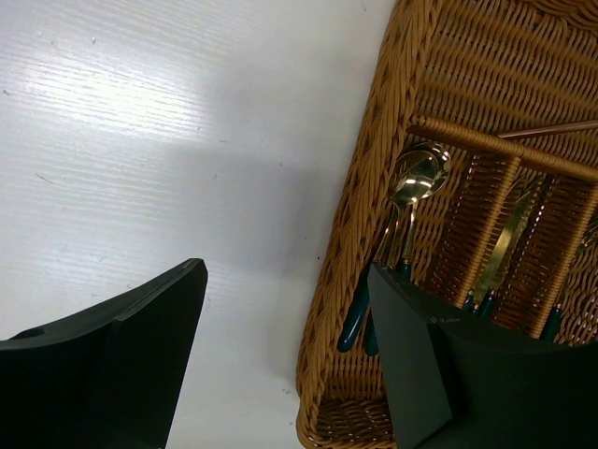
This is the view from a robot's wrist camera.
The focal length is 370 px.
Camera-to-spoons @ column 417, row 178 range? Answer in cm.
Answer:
Around 28.4 centimeters.
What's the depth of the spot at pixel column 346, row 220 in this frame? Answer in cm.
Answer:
I'd estimate 28.5 centimeters.
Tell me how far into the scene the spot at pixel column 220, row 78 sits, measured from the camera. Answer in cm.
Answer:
I'd say 25.6 centimeters.
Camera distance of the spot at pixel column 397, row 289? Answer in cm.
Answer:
Its depth is about 10.9 centimeters.
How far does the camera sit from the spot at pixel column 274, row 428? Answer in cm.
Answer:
Its depth is about 35.8 centimeters.
